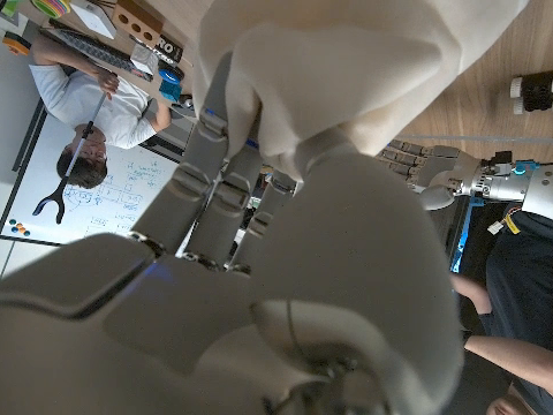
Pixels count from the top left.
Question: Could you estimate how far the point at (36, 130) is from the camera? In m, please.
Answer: 1.521

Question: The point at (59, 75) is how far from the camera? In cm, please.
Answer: 131.5

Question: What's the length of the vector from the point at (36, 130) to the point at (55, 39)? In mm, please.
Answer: 616

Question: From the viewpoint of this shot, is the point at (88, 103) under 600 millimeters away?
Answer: Nope

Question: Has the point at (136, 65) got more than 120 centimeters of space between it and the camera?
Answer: Nope

